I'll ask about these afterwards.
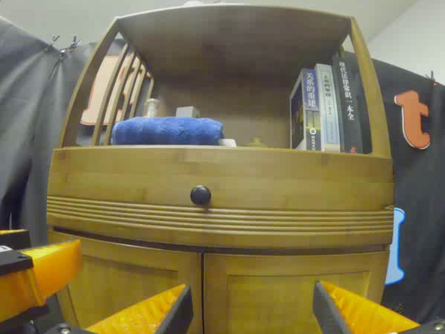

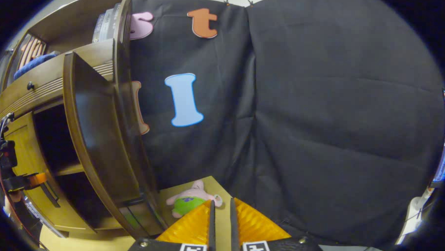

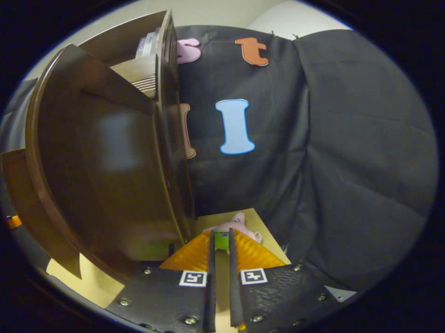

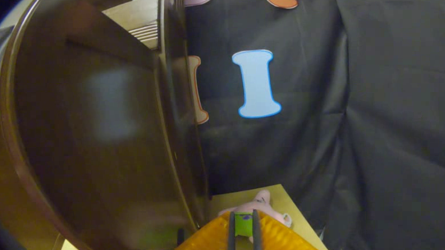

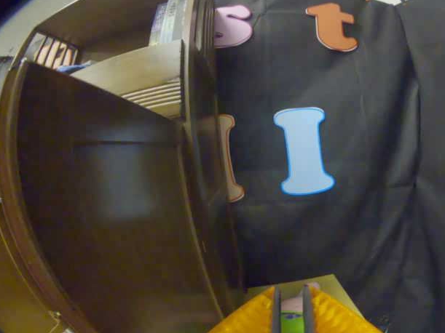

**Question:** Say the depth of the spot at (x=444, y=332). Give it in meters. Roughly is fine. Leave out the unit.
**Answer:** 0.36

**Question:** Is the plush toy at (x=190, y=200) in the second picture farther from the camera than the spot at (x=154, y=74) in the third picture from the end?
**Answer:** yes

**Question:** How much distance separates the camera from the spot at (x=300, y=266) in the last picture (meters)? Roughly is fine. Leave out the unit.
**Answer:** 0.69

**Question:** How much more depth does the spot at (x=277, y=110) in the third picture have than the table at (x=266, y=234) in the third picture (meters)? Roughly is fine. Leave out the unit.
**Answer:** 0.12

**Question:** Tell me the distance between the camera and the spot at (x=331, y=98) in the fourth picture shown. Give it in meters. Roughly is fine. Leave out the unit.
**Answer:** 0.71

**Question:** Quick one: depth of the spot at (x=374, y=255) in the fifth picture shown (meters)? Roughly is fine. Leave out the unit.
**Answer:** 0.67

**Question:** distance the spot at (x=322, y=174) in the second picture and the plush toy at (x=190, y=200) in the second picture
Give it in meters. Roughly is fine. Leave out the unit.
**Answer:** 0.68

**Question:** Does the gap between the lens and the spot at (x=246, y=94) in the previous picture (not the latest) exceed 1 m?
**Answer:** no

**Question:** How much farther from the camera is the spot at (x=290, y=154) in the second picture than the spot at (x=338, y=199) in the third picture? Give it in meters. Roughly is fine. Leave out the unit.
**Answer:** 0.23

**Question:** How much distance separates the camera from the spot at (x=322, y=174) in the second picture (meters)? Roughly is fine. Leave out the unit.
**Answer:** 0.68

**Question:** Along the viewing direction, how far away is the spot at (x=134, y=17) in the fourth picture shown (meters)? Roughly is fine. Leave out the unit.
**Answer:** 0.25

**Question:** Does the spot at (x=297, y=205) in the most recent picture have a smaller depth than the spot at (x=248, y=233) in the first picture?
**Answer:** no

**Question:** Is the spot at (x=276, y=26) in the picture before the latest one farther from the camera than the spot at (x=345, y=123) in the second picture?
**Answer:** yes

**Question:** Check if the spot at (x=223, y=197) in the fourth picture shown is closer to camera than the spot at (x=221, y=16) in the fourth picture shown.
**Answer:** no

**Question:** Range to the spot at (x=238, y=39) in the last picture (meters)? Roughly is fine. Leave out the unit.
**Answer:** 0.66

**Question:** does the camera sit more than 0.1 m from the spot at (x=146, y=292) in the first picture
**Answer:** yes

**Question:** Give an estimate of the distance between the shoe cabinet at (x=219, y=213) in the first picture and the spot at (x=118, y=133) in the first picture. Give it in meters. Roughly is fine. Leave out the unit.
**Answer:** 0.23

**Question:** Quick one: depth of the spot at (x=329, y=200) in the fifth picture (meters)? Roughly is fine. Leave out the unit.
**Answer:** 0.67

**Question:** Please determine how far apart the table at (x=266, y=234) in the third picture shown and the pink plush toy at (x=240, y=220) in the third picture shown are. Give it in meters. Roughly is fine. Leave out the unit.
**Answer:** 0.14

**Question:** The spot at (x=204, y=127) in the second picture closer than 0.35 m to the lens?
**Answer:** no

